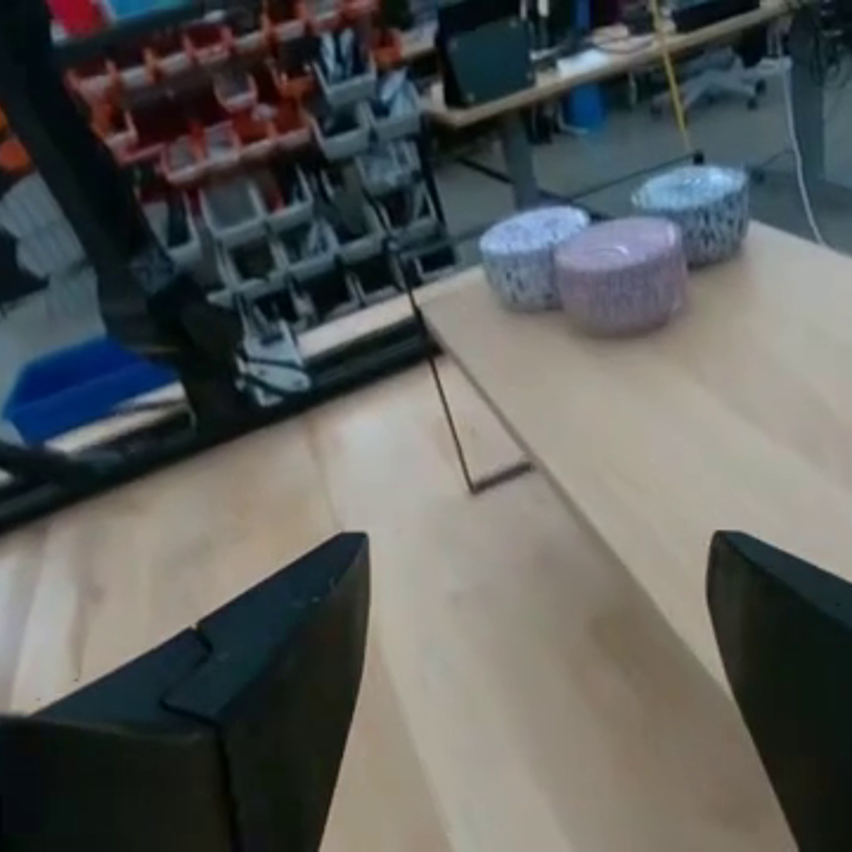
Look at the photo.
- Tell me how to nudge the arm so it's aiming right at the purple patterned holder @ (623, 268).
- Right 6.1cm, up 0.3cm
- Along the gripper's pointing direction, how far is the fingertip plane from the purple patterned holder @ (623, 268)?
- 25.6cm
